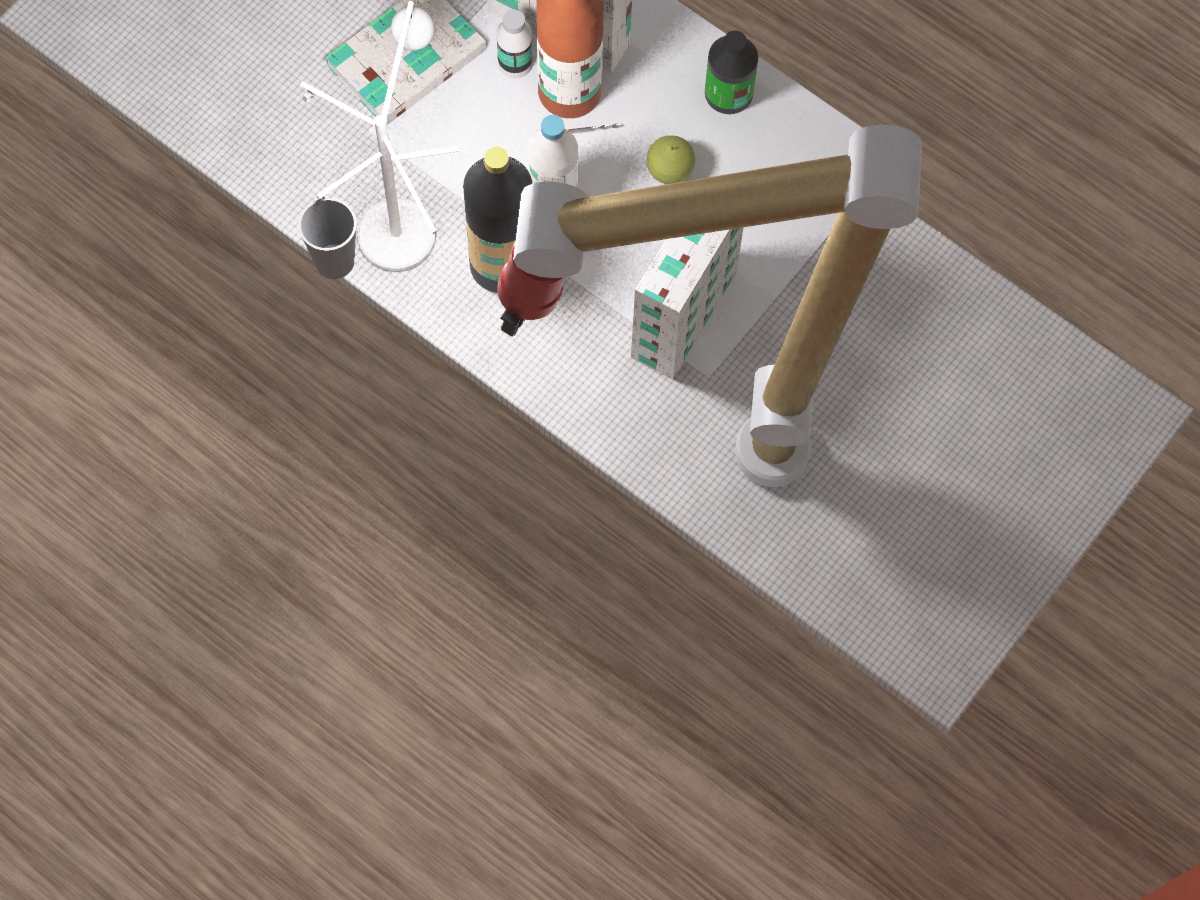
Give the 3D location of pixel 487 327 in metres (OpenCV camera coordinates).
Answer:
(-0.150, -0.164, 3.436)

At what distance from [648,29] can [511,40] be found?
0.733ft

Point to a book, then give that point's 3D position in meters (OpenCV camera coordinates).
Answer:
(416, 69), at (-0.253, -0.524, 3.543)

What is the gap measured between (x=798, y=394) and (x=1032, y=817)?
3.554ft

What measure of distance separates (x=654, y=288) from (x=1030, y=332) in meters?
0.558

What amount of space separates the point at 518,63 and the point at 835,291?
875 mm

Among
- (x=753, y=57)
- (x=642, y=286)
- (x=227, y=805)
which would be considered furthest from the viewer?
(x=227, y=805)

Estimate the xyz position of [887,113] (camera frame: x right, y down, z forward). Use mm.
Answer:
(482, -564, 4311)

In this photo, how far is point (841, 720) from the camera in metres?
3.940

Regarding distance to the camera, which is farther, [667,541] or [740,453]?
[667,541]

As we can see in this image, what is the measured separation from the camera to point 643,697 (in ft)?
12.957

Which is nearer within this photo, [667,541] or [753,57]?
[753,57]

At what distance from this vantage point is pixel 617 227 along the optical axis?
273.8 cm

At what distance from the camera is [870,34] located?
4364mm

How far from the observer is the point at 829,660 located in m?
3.974

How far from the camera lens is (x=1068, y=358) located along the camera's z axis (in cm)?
343.1

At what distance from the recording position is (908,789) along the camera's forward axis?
390.4 cm

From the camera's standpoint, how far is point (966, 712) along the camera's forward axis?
12.950 ft
